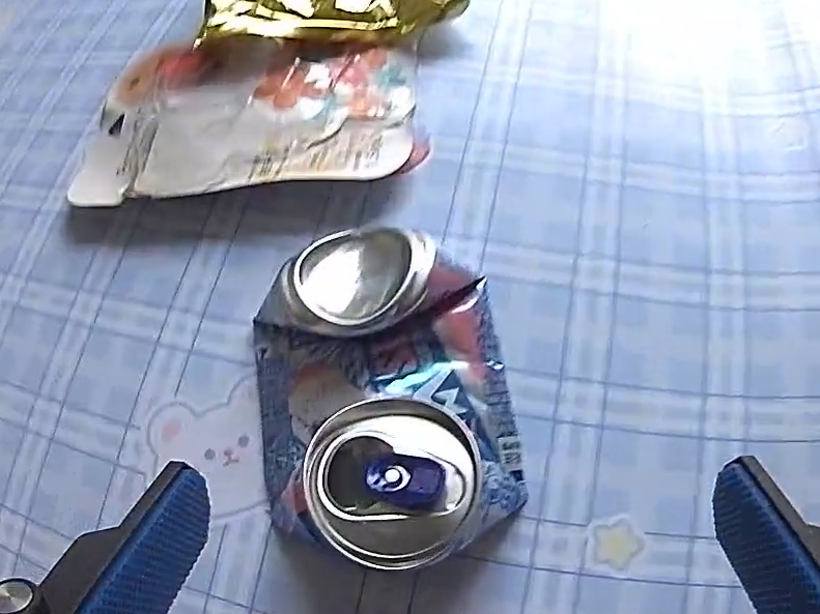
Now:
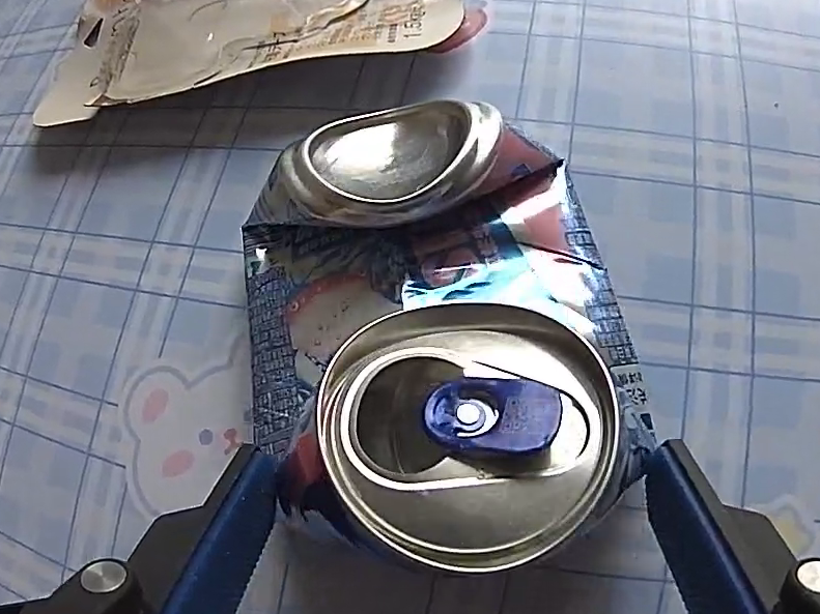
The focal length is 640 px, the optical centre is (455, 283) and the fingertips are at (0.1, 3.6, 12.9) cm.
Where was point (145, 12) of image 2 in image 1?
[163, 118]
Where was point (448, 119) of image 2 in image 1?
[397, 250]
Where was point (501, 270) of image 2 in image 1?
[428, 367]
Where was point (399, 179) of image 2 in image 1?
[362, 299]
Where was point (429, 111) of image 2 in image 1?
[383, 237]
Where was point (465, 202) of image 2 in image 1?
[407, 317]
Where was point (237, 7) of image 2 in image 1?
[239, 124]
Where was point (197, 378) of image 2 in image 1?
[204, 411]
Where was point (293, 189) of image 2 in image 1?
[287, 304]
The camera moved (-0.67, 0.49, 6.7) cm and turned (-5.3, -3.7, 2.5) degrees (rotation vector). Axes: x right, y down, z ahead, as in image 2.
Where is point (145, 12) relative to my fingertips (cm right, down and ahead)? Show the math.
Match in image 1: (163, 118)
Lens distortion: too large to triangulate
Depth ≈ 20.6 cm
Right of the camera ≈ -11.7 cm
Down from the camera ≈ -10.2 cm
From the fingertips = (right, down, depth) − fingertips = (-11.7, -10.2, 20.6) − (0.1, 3.6, 12.9) = (-11.8, -13.8, 7.7) cm
Between the fingers? no
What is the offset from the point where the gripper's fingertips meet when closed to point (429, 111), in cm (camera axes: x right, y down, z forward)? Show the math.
Match in image 1: (383, 237)
Lens distortion: too large to triangulate
Depth ≈ 15.0 cm
Right of the camera = (x − centre x) × depth ÷ focal length = (429 − 455) × 15.0 ÷ 640 = -0.6 cm
Down from the camera = (y − centre y) × depth ÷ focal length = (111 − 283) × 15.0 ÷ 640 = -4.0 cm
From the fingertips = (right, down, depth) − fingertips = (-0.6, -4.0, 15.0) − (0.1, 3.6, 12.9) = (-0.7, -7.6, 2.1) cm
Between the fingers? no
